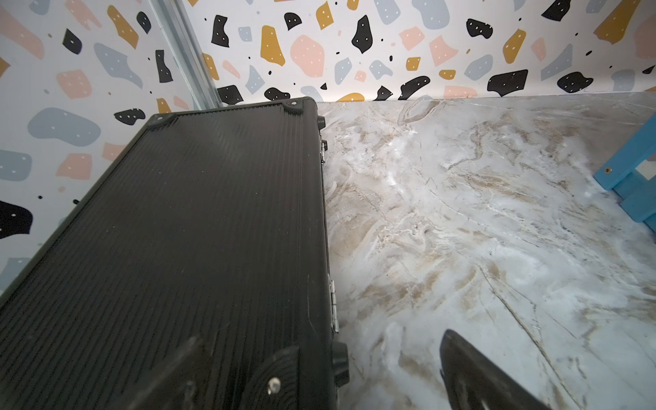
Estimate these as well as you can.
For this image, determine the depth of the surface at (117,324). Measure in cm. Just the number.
12.1

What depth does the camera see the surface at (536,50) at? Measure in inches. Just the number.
13.6

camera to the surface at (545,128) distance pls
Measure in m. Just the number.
0.301

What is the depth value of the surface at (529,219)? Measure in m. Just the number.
0.216

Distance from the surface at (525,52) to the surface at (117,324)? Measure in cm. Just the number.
55.2

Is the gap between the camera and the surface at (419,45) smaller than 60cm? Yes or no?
yes

